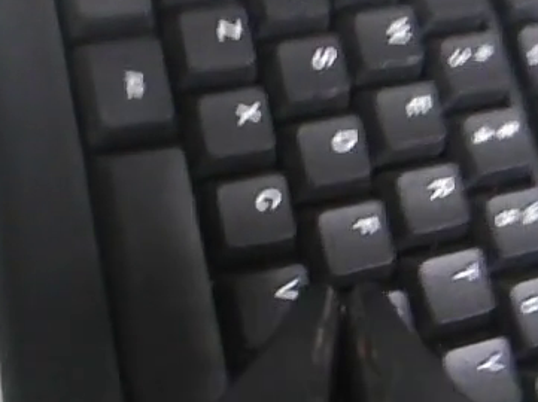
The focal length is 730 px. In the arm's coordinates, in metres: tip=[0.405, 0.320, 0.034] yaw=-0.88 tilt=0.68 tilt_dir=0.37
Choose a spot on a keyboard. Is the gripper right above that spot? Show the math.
Keyboard: at (271, 67)
Where the gripper would land: (306, 377)
Error right in the image ≈ -0.009 m
Error up in the image ≈ 0.064 m
Image right, in the arm's axes = (cos(yaw), sin(yaw)) = (cos(-0.88), sin(-0.88)) = (0.637, -0.771)
Image up, in the arm's axes = (-sin(yaw), cos(yaw)) = (0.771, 0.637)
Move = error right × image right + error up × image up = -0.009 × (0.637, -0.771) + 0.064 × (0.771, 0.637) = (0.044, 0.048) m
Target = tip + move = (0.405, 0.320) + (0.044, 0.048) = (0.449, 0.368) m
Distance to move = √(0.044² + 0.048²) = 0.065 m
Lined up (within 0.02 m)? 0.065 ≥ 0.02, so no
